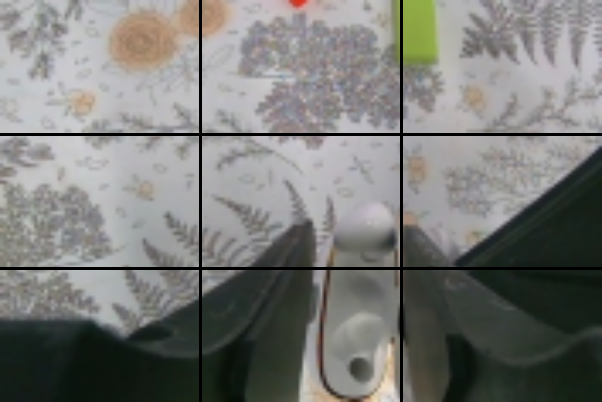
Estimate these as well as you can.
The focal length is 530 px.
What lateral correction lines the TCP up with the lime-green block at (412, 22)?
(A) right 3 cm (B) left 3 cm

(A) right 3 cm

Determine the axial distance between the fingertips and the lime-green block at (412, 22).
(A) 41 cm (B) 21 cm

(B) 21 cm

